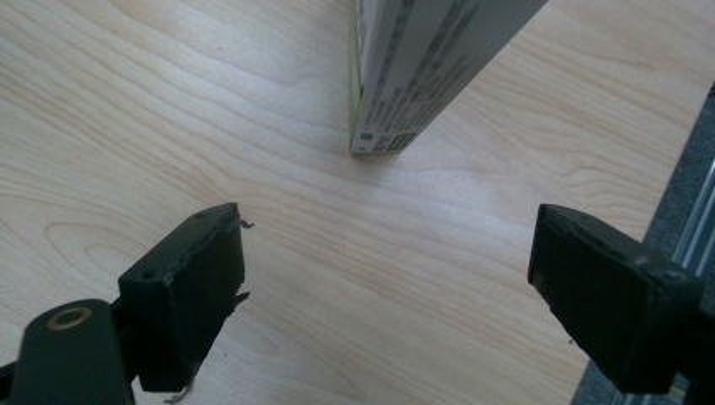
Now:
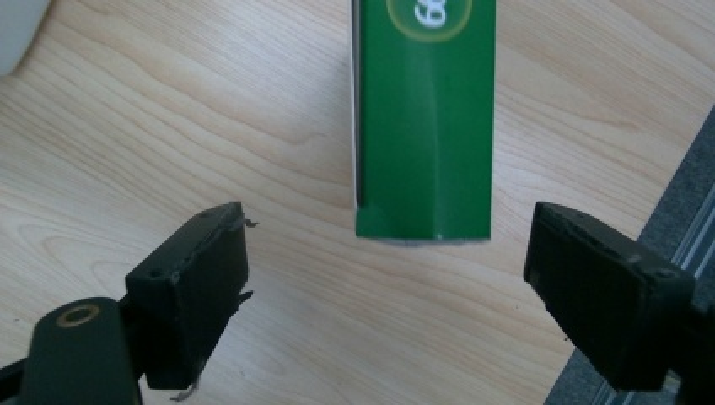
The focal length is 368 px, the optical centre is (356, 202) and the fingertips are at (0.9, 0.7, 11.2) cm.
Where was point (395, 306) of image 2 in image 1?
[405, 268]
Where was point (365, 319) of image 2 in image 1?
[370, 285]
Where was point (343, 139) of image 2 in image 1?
[340, 80]
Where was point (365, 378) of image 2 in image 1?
[372, 356]
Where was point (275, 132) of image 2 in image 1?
[264, 73]
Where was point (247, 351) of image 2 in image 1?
[230, 328]
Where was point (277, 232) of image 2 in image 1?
[265, 183]
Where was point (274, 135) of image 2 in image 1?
[262, 77]
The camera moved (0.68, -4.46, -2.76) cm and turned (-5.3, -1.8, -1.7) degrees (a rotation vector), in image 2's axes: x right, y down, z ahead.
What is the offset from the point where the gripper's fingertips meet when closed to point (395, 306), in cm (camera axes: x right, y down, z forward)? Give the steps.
Same point in image 1: (405, 268)
Lens distortion: small
With the camera's turn undone = (405, 268) rotated by (5.3, 1.8, 1.7) degrees = (415, 235)
Parallax in y = 235 - 306 = -71 px
Pixels from centre = 235 - 202 = 33 px
Depth = (focal length * move down - pixels from centre * move ahead) / parallax = (368 * (-4.46) - 33 * (-2.76)) / (-71) = (-1641.28 - (-91.08)) / (-71) = -1550.2 / (-71) = 21.8 cm
Right of the camera = (x - centre x) * depth / focal length = (395 - 356) * 21.8 / 368 = 2.3 cm
Down from the camera = (y - centre y) * depth / focal length = (306 - 202) * 21.8 / 368 = 6.2 cm
Offset = (right, down, depth) - fingertips = (2.3, 6.2, 21.8) - (0.9, 0.7, 11.2) = (1.4, 5.5, 10.6) cm
Between the fingers? no
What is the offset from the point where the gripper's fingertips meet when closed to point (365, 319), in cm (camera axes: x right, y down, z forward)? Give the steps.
Same point in image 1: (370, 285)
Lens distortion: small
With the camera's turn undone = (370, 285) rotated by (5.3, 1.8, 1.7) degrees = (379, 251)
Parallax in y = 251 - 319 = -68 px
Pixels from centre = 251 - 202 = 49 px
Depth = (focal length * move down - pixels from centre * move ahead) / parallax = (368 * (-4.46) - 49 * (-2.76)) / (-68) = (-1641.28 - (-135.24)) / (-68) = -1506.04 / (-68) = 22.1 cm
Right of the camera = (x - centre x) * depth / focal length = (365 - 356) * 22.1 / 368 = 0.5 cm
Down from the camera = (y - centre y) * depth / focal length = (319 - 202) * 22.1 / 368 = 7.0 cm
Offset = (right, down, depth) - fingertips = (0.5, 7.0, 22.1) - (0.9, 0.7, 11.2) = (-0.4, 6.3, 10.9) cm
Between the fingers? no
